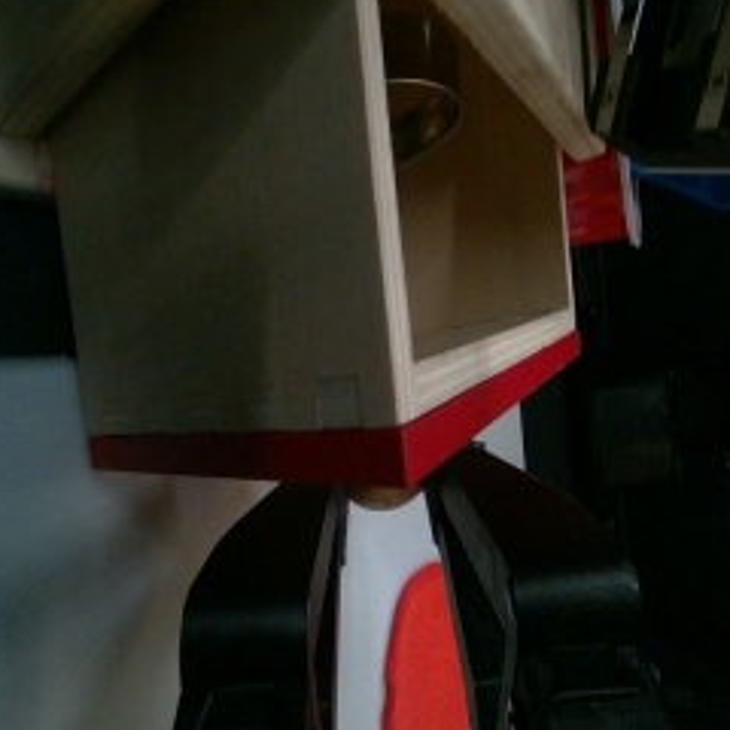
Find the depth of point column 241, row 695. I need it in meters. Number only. 0.069
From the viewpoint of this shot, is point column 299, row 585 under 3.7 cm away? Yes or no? No.
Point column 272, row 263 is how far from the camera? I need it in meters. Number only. 0.076
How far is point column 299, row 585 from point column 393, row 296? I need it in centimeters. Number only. 3.7
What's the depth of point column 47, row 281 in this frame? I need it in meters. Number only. 0.113
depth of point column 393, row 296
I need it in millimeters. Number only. 67
